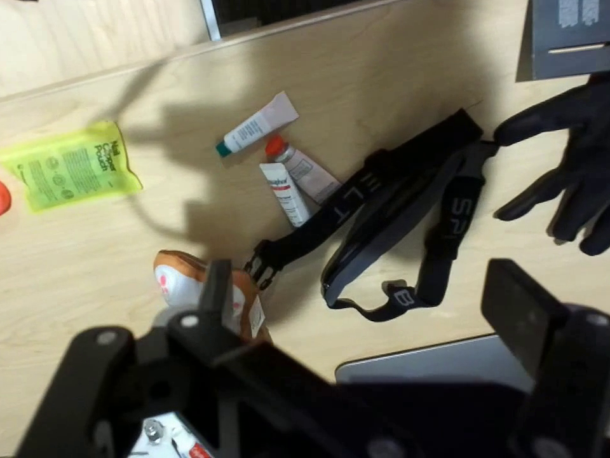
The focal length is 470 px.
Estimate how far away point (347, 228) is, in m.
0.423
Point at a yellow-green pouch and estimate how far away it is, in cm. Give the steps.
Location: (71, 169)
Edges: (24, 183), (127, 154)
Size in pixels = √((127 − 24)² + (183 − 154)²) = 107 px
Physical size ≈ 8.9 cm
Depth = focal length × physical size ÷ size in pixels = 470 × 8.9 ÷ 107 = 39.1 cm
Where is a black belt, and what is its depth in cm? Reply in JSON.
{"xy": [430, 167], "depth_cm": 38.1}
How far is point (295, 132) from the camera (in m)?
0.376
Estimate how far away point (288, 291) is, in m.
0.462
